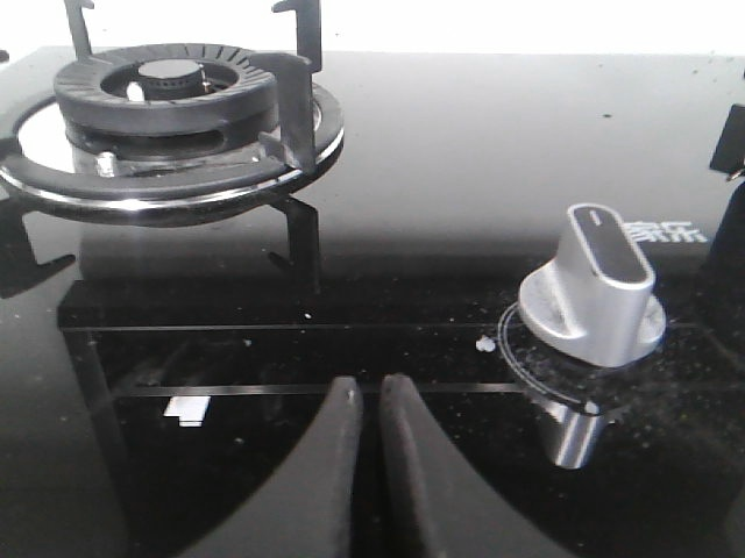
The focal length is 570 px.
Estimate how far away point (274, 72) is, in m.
0.239
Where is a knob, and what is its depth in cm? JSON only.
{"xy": [588, 305], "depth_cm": 15.8}
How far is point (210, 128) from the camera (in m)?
0.274
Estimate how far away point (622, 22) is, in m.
0.563
